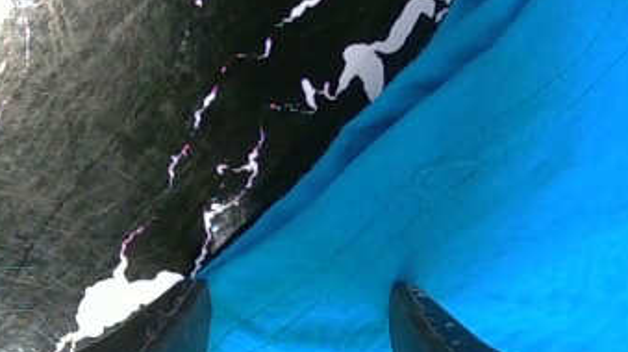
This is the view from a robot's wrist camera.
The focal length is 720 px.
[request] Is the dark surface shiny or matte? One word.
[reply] Shiny
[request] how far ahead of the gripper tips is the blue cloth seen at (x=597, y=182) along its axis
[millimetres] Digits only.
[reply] 13
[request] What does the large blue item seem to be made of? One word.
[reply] Fabric
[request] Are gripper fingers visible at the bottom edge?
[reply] Yes, two dark tips.
